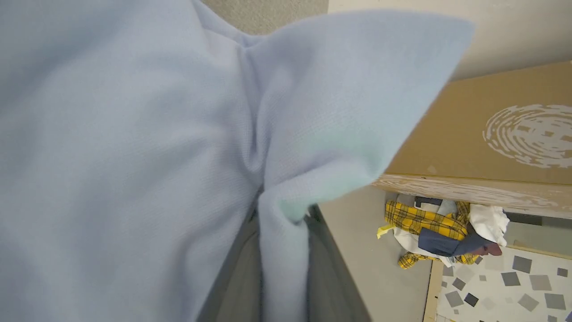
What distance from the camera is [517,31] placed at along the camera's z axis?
1.225 feet

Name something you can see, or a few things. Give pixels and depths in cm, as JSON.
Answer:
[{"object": "brown cardboard box", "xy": [483, 133], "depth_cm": 40.7}]

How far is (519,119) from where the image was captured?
0.367m

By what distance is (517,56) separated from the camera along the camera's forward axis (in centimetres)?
41.3

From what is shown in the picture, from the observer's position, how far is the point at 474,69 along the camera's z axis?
1.578 feet

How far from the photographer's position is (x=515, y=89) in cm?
38.4

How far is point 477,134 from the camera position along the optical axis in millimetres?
414

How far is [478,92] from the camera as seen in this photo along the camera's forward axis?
432 millimetres
